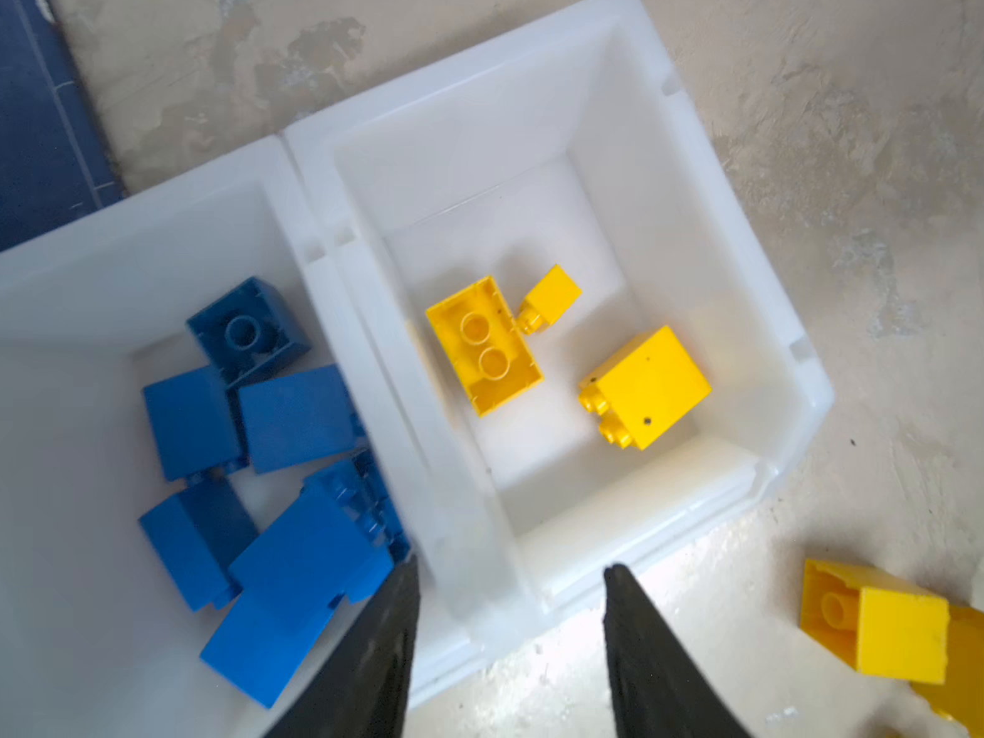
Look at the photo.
Prompt: Sideways adjustment for the yellow brick at [870, 616]? No need to be exact. Reply in plain English.
Response: My estimate is 0.15 m right.

Prompt: In the image, to point at the yellow brick at [870, 616], up or down for the end effector? Reply in plain English.
Response: Down in the wrist-cam view.

Prompt: Give the horizontal offset in the image from the fingertips to the small yellow lego at [649, 384]. No need to be exact. Reply in plain English.
Response: About 0.06 m right.

